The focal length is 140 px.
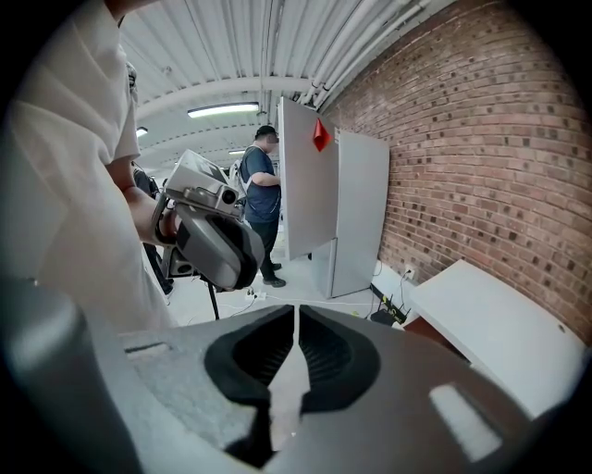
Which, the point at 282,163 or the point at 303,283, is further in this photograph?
the point at 303,283

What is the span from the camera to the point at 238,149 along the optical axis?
4.520 meters

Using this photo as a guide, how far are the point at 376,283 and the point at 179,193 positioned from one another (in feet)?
5.632

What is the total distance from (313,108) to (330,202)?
7.537 ft

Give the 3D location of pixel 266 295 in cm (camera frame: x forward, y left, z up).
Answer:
(144.1, 32.6, -66.3)

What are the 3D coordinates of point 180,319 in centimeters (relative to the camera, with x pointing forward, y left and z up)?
(104.0, 116.6, -85.4)

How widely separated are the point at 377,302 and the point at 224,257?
1.632 metres

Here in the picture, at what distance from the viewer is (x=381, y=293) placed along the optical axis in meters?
1.285

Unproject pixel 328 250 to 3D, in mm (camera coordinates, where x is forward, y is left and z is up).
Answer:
(1208, -281, -135)

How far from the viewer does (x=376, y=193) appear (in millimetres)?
1101

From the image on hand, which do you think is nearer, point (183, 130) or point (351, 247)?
point (351, 247)

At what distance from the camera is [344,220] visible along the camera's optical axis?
110.7cm

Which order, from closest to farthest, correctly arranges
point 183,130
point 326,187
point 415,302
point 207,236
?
point 207,236, point 415,302, point 326,187, point 183,130

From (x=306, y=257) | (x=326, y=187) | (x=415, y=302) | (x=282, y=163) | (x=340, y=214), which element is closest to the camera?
(x=415, y=302)

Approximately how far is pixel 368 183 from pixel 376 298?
117.1 centimetres

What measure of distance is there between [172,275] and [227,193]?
123 millimetres

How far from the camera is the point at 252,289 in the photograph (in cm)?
149.9

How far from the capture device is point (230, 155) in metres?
4.520

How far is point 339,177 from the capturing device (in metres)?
0.981

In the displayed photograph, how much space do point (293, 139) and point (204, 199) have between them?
665mm

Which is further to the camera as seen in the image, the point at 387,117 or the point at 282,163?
the point at 387,117

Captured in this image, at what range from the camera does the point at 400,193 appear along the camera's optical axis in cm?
103.7

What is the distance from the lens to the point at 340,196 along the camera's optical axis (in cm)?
103.5
